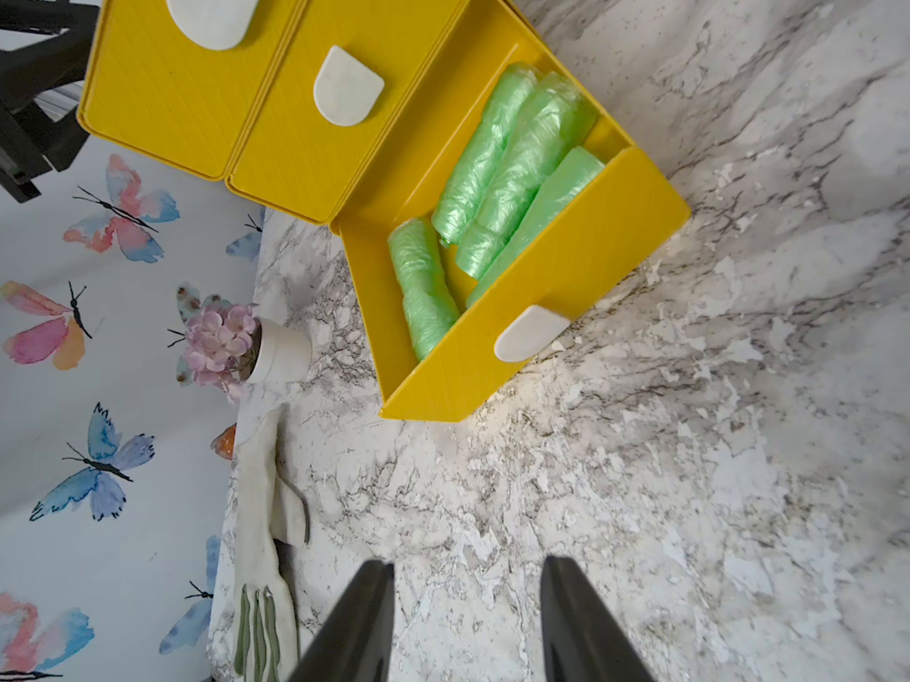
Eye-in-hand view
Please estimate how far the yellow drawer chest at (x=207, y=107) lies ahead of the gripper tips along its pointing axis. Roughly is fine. 8 inches.
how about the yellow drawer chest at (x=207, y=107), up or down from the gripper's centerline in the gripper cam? Up.
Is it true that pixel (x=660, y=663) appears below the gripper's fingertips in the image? Yes.
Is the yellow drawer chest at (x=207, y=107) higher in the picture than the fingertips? Yes.
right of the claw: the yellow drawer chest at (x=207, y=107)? No.
